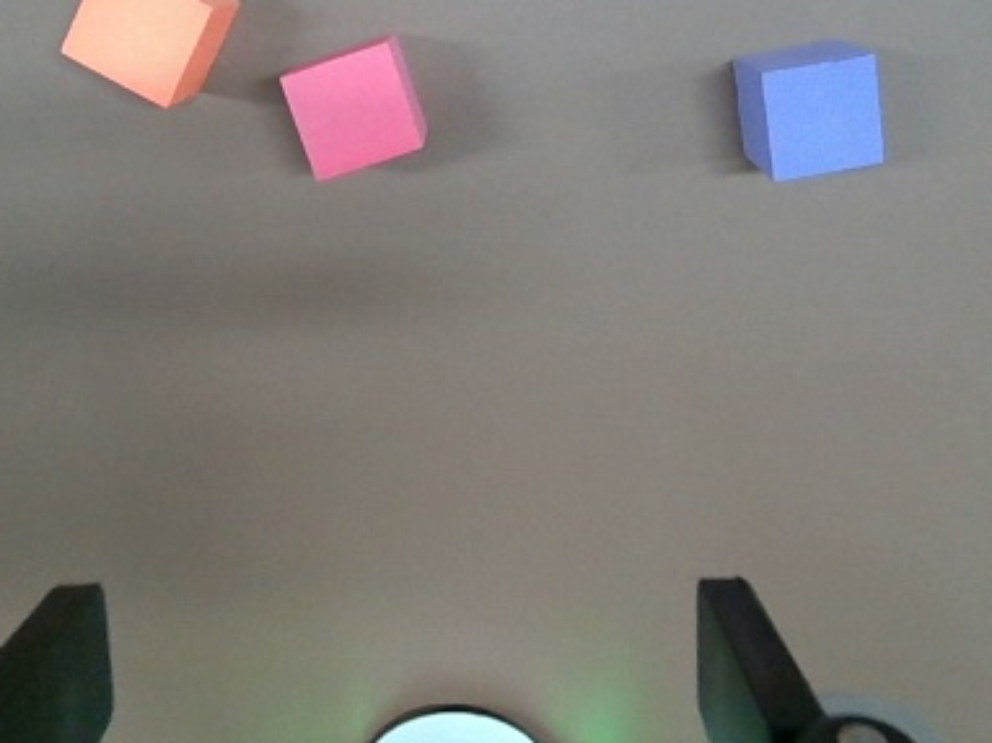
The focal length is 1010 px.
Q: If you edit the photo so the orange block at pixel (151,24) and the pinkish-red block at pixel (353,102) trade places, would the pinkish-red block at pixel (353,102) then be on the right or left of the orange block at pixel (151,24)?
A: left
Q: If the two objects switched spots, which would shift left in the camera's view, the orange block at pixel (151,24) or the pinkish-red block at pixel (353,102)?
A: the pinkish-red block
